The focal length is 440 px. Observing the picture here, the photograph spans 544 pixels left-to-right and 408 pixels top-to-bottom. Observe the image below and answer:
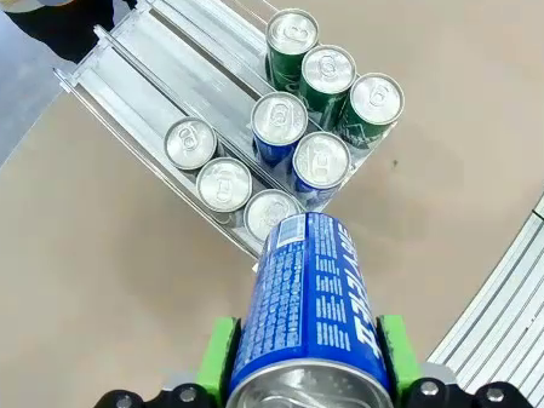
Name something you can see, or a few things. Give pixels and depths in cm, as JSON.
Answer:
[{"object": "dispenser", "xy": [165, 53], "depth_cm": 54.4}]

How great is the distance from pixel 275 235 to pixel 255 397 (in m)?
0.093

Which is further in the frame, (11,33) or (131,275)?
(11,33)

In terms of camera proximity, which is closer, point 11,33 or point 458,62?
point 458,62

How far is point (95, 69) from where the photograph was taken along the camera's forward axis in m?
0.545

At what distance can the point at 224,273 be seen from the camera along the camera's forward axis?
0.516m

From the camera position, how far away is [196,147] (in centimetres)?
40.8

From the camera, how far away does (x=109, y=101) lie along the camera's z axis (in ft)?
1.767

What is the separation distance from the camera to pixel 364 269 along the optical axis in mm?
513

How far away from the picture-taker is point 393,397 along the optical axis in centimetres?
10.8

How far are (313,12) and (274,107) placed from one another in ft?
0.797

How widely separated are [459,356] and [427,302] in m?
0.199

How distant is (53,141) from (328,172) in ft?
1.270

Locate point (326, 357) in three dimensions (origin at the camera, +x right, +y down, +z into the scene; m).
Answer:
(0.013, 0.039, 0.105)

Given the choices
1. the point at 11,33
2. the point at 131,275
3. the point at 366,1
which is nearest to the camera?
the point at 131,275

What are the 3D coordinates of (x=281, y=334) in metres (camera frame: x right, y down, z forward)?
(0.002, 0.036, 0.117)

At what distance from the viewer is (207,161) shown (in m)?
0.404

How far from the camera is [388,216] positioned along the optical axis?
0.520m
